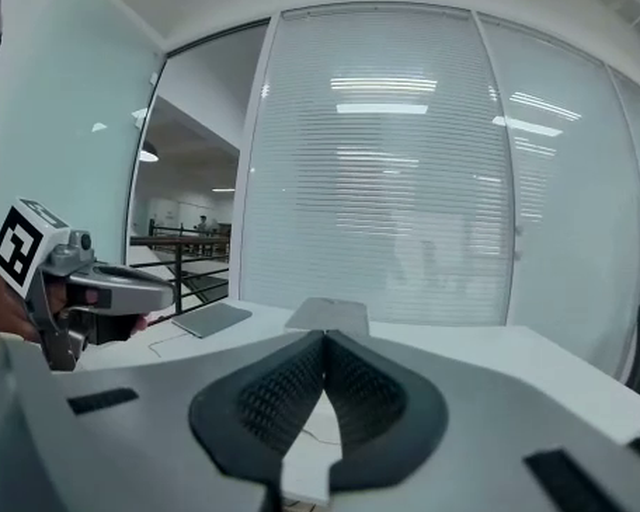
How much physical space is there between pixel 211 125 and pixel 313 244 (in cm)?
223.4

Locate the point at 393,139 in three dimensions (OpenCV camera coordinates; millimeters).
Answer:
(274, -425, 683)

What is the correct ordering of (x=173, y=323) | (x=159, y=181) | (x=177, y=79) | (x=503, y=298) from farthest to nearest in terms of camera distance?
(x=159, y=181), (x=177, y=79), (x=503, y=298), (x=173, y=323)

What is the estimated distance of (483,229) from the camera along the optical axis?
2.089 ft

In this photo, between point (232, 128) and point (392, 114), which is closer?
point (392, 114)

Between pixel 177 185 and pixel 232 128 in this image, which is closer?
pixel 232 128

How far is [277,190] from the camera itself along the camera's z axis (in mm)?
793

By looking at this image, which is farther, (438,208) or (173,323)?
(438,208)

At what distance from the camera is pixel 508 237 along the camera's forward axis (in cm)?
61.5

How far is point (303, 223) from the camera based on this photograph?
0.78 m

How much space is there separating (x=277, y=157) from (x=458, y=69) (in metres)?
0.88

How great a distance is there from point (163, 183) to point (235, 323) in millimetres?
4287

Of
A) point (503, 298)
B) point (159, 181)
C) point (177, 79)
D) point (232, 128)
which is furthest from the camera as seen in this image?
point (159, 181)

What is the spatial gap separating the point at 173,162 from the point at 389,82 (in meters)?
4.40

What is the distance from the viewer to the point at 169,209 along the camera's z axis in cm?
357.3

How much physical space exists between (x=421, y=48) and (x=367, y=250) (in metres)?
0.94

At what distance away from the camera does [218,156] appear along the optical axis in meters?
3.40

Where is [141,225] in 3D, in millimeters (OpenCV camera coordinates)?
(-3355, -489, 3254)

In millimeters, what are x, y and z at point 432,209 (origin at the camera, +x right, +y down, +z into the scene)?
(395, -155, 673)

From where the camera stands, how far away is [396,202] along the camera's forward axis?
70.0 cm

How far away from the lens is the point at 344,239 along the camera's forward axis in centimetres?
74.8

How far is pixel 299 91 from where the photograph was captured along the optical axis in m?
0.75

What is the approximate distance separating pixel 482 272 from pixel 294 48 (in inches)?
50.61
